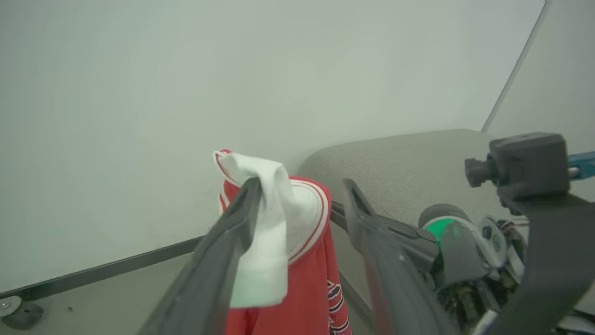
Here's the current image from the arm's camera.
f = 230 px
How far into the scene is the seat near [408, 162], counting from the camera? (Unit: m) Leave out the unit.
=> 0.650
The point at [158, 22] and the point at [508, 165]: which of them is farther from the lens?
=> point at [158, 22]
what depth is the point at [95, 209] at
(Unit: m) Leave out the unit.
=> 0.481
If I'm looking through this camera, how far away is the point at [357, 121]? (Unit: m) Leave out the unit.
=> 0.801
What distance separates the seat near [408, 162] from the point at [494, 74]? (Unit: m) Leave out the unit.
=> 0.827
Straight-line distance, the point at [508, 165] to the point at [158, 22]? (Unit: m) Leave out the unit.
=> 0.531
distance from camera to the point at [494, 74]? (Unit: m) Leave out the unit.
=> 1.017
